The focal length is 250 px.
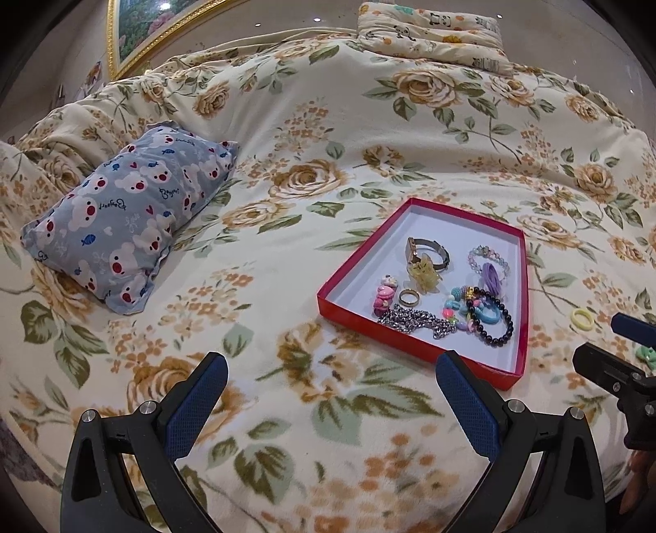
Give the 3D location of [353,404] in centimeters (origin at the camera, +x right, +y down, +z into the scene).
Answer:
(1.8, 10.2, 19.1)

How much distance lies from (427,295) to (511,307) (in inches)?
4.25

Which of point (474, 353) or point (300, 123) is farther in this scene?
point (300, 123)

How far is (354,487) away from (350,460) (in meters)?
0.02

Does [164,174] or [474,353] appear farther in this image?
[164,174]

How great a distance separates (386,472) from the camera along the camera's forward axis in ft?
0.44

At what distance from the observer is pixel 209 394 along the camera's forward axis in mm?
88

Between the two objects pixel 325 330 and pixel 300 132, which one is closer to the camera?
pixel 325 330

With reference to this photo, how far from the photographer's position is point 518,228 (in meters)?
0.33

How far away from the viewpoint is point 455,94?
1.485 ft

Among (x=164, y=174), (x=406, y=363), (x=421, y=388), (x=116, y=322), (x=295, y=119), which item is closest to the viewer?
(x=421, y=388)

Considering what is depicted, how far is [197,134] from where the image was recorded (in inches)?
23.62

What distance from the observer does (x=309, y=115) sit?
1.740ft

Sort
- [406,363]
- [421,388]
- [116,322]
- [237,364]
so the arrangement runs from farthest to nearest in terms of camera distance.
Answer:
[116,322], [237,364], [406,363], [421,388]

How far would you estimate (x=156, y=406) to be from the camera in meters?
0.06

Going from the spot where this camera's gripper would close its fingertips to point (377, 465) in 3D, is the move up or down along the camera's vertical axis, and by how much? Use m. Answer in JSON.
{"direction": "down", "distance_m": 0.094}

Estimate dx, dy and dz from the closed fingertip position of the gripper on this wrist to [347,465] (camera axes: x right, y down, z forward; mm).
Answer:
(11, 96, 14)

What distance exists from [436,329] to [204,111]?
844mm

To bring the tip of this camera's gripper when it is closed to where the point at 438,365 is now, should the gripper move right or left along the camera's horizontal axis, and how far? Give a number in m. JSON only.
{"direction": "right", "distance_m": 0.051}

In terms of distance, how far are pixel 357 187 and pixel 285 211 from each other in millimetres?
170

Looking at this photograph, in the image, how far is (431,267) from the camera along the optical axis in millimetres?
273

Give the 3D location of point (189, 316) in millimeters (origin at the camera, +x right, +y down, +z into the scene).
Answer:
(-207, 51, 323)

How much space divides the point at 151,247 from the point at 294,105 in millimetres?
477

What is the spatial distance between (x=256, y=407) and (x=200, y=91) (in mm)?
882

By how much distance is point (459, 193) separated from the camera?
463 millimetres

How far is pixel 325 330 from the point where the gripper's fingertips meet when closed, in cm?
13.0

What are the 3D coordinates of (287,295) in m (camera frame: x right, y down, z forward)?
(-0.057, 0.018, 0.317)
